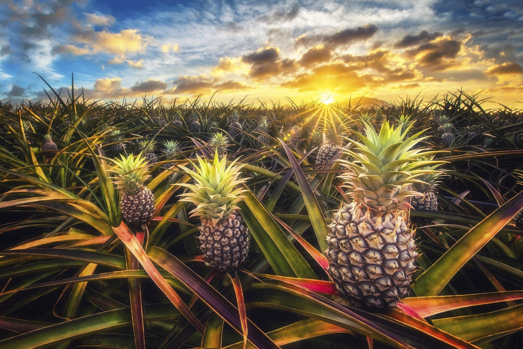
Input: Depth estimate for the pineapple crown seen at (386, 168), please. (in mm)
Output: 429
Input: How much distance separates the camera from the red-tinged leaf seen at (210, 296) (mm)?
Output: 451
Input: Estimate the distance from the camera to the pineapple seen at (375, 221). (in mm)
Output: 430
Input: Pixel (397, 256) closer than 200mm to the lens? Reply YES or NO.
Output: NO
